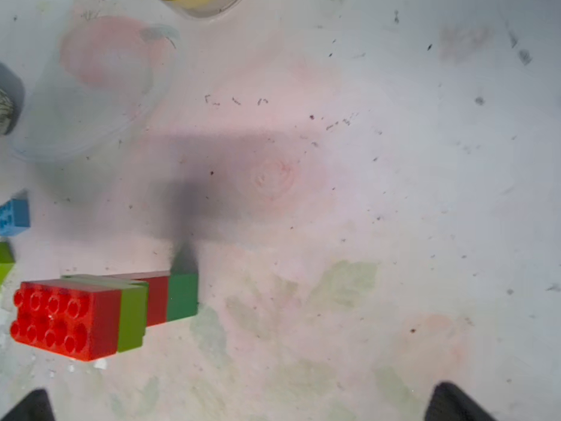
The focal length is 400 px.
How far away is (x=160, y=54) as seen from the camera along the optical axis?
380mm

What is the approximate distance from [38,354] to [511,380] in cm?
42.0

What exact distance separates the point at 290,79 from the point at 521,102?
154mm

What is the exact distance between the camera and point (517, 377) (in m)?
0.25

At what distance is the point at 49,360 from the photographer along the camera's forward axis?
40.5 centimetres

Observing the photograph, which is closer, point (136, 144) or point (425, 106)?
point (425, 106)

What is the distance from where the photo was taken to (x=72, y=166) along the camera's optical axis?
0.42 meters

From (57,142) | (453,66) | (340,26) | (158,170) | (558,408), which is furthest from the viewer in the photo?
(57,142)

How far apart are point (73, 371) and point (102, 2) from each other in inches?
14.58

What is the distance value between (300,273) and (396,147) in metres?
0.11

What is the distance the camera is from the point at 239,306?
322 mm

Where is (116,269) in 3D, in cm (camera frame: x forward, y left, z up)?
(37.7, 15.8, -5.3)

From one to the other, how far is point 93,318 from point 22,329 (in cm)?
5.4

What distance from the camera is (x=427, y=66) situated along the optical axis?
28.1 centimetres

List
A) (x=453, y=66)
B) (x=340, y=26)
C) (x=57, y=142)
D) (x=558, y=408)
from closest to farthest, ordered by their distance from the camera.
(x=558, y=408) → (x=453, y=66) → (x=340, y=26) → (x=57, y=142)

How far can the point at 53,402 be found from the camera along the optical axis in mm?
396

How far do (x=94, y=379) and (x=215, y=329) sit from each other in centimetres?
14.5

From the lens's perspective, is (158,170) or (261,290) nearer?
(261,290)

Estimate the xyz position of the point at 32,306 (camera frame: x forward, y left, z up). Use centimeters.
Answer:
(21.8, 14.0, -5.0)

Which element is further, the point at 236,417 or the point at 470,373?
the point at 236,417

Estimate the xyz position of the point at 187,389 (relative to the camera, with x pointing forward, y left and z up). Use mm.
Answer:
(336, 77, -134)

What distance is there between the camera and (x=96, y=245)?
0.39 meters

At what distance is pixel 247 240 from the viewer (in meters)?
0.32
